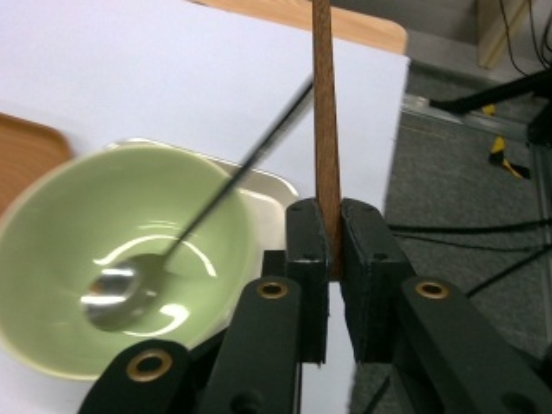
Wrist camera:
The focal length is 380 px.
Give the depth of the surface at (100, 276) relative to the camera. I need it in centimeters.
~22.1 cm
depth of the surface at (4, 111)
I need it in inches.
~12.2 in
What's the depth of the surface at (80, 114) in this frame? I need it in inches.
~12.2 in
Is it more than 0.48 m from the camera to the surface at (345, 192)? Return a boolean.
false
